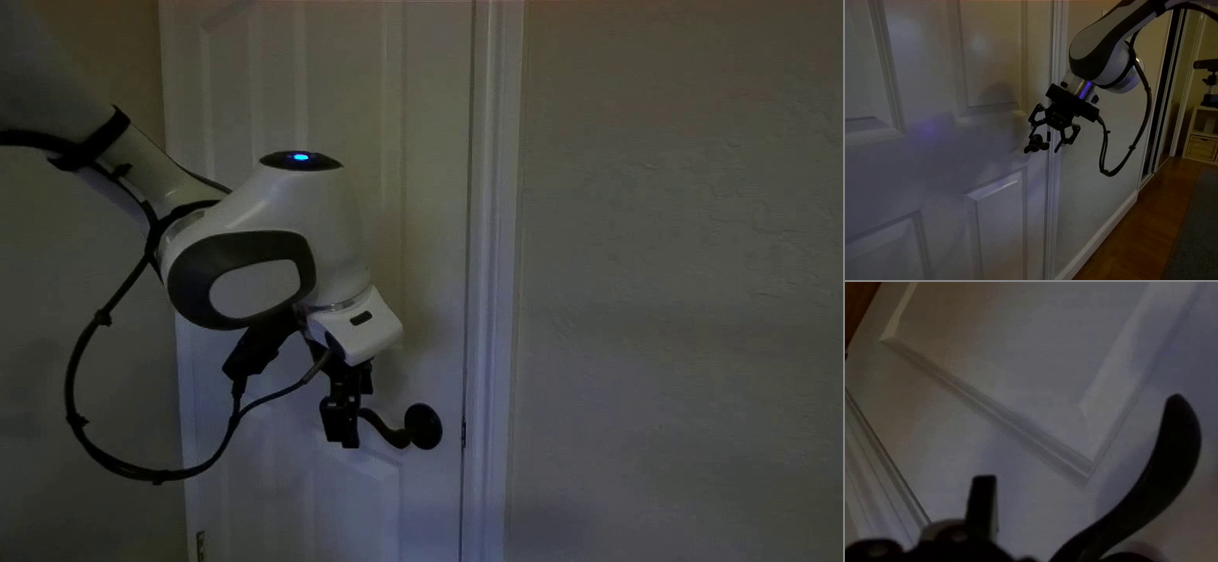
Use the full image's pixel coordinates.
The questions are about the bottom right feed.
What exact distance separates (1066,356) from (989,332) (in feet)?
0.481

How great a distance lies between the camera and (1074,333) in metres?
0.378

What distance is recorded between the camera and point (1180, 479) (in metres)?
0.192

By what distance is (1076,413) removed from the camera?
0.336 m

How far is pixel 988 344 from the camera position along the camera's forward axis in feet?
1.593

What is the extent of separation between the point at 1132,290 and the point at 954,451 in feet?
0.700

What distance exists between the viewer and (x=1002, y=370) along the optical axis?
17.34 inches

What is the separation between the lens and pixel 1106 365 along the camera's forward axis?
333 mm

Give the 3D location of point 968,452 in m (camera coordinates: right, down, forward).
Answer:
(-0.057, 0.028, 0.422)

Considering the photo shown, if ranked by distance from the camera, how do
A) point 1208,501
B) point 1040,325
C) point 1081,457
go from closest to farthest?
point 1208,501, point 1081,457, point 1040,325

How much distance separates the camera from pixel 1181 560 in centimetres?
22.7

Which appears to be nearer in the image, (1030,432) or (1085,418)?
(1085,418)

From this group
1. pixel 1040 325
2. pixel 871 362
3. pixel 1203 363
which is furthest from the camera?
pixel 871 362

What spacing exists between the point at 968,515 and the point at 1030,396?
0.263 meters

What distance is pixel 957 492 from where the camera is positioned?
1.331 feet

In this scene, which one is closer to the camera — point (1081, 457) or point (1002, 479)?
point (1081, 457)

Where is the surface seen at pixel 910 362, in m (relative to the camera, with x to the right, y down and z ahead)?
(-0.163, -0.080, 0.641)

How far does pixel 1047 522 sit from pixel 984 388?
18.3 centimetres

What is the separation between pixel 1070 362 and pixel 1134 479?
0.125 metres

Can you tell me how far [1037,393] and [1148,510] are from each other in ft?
0.651

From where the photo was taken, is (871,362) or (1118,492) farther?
(871,362)

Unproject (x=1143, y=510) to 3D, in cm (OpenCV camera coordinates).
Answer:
(4.8, 3.8, 19.8)

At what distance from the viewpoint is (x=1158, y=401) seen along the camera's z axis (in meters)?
0.284
